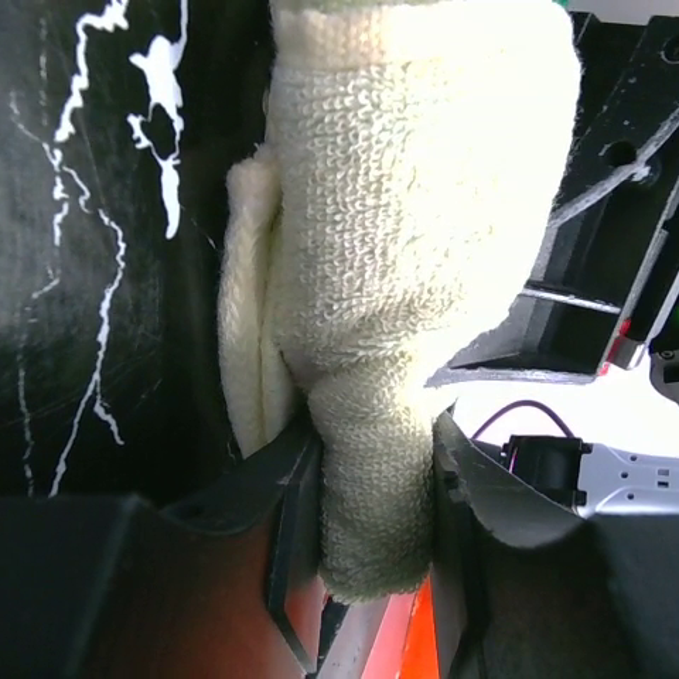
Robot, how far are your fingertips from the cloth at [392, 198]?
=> 70 millimeters
